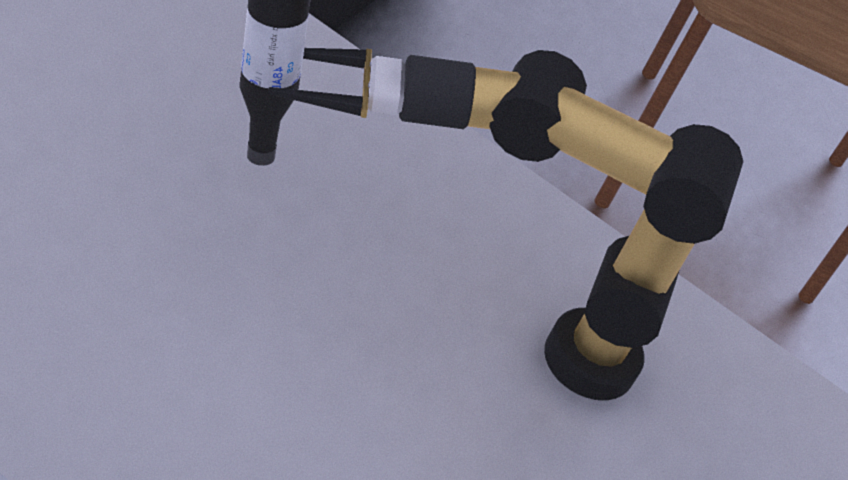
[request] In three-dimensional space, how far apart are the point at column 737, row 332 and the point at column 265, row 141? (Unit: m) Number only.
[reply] 0.58
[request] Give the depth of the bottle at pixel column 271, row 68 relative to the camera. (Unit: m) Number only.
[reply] 1.75
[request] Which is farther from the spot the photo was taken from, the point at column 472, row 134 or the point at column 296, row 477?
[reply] point at column 472, row 134
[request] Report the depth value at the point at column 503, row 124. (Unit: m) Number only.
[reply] 1.79
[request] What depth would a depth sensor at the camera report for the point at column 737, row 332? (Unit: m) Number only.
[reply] 2.02
